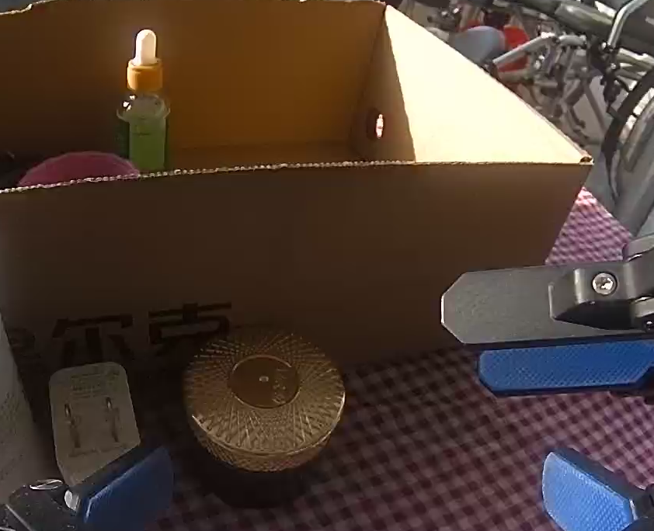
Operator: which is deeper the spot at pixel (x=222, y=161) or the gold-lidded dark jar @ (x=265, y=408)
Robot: In terms of distance to the camera, between the spot at pixel (x=222, y=161) and the gold-lidded dark jar @ (x=265, y=408) the larger belongs to the spot at pixel (x=222, y=161).
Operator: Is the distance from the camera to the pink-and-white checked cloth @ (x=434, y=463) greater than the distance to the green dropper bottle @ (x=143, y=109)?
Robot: nope
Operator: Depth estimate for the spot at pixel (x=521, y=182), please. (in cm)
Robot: The camera sees the spot at pixel (x=521, y=182) at a depth of 20.9 centimeters.
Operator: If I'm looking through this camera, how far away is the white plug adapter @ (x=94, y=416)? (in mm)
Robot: The camera sees the white plug adapter @ (x=94, y=416) at a depth of 165 millimeters.
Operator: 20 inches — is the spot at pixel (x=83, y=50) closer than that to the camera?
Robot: yep
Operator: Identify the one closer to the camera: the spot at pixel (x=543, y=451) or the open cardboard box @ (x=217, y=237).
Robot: Between the spot at pixel (x=543, y=451) and the open cardboard box @ (x=217, y=237), the one that comes first in depth is the open cardboard box @ (x=217, y=237).
